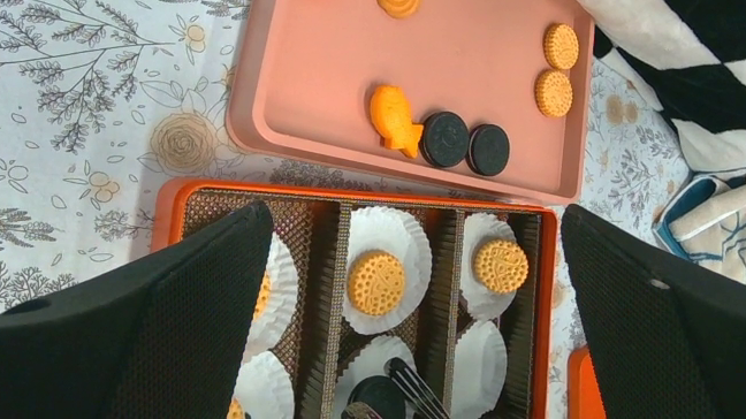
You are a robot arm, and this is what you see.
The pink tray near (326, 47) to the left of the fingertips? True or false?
true
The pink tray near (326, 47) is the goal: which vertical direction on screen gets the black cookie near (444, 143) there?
up
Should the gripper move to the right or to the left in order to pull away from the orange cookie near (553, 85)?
left
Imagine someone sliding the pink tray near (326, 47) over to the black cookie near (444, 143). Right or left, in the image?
right
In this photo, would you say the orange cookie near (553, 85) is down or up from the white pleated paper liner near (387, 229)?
up
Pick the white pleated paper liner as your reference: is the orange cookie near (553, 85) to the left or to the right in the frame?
right
